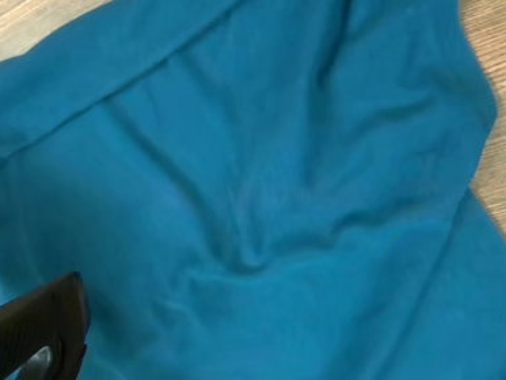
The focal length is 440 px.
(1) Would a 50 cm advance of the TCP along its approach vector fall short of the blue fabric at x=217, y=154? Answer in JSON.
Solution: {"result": false}
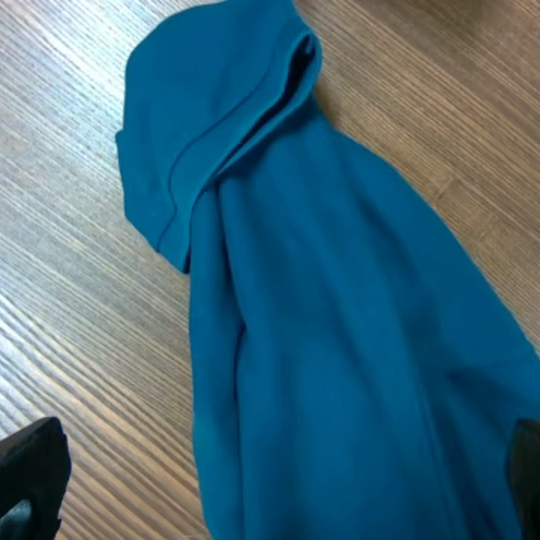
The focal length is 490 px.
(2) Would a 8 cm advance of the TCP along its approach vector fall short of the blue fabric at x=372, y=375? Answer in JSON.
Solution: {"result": true}
